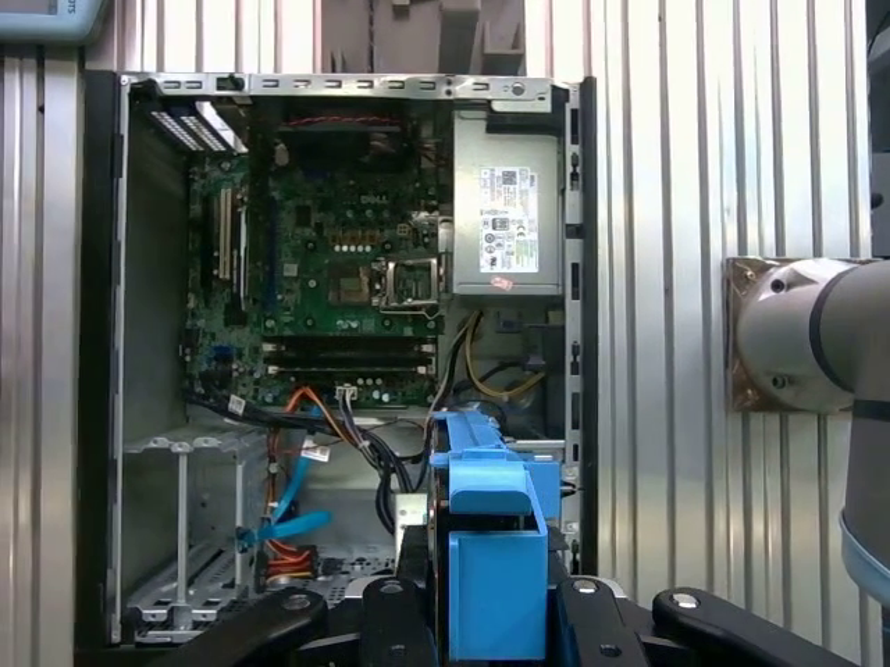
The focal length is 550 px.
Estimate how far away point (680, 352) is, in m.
0.564
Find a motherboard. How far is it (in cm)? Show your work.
Location: (316, 260)
Opposite edges: (189, 268), (440, 281)
Apparent size = sqrt((440 - 189)^2 + (281 - 268)^2) = 251 px
Actual size: about 24.5 cm
Distance = focal length * actual size / apparent size = 550 * 24.5 / 251 = 53.7 cm
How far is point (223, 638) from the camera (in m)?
0.095
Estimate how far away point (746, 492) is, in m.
0.563
